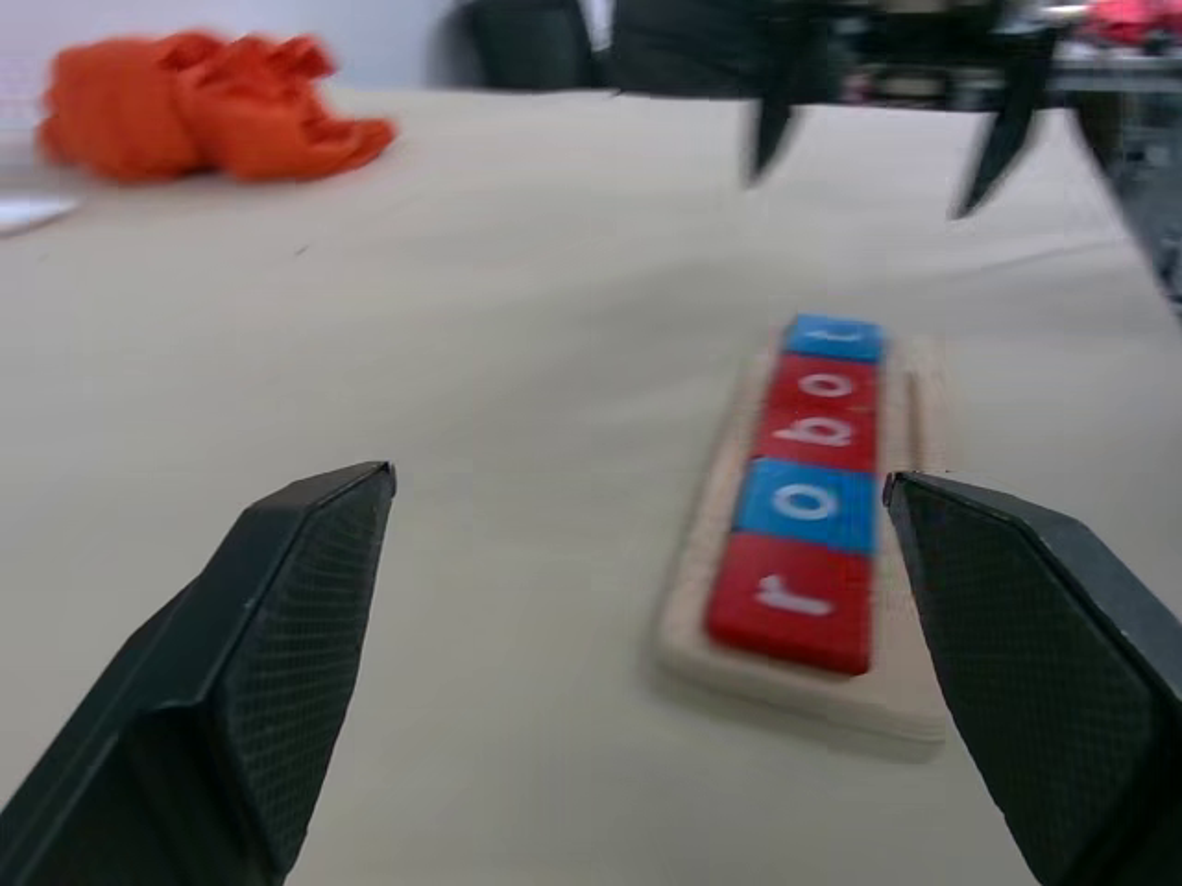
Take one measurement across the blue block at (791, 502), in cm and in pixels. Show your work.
Actual size ~ 3.0 cm
Opposite edges: (742, 496), (872, 514)
Apparent size = sqrt((872 - 742)**2 + (514 - 496)**2) = 131 px
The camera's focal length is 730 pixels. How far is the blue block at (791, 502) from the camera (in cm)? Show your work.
Distance from the camera = focal length * actual size / apparent size = 730 * 3.0 / 131 = 16.7 cm
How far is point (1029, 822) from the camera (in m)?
0.070
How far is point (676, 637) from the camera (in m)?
0.149
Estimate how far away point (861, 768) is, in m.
0.128
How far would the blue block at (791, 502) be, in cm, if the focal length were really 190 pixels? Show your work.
Distance from the camera = focal length * actual size / apparent size = 190 * 3.0 / 131 = 4.4 cm
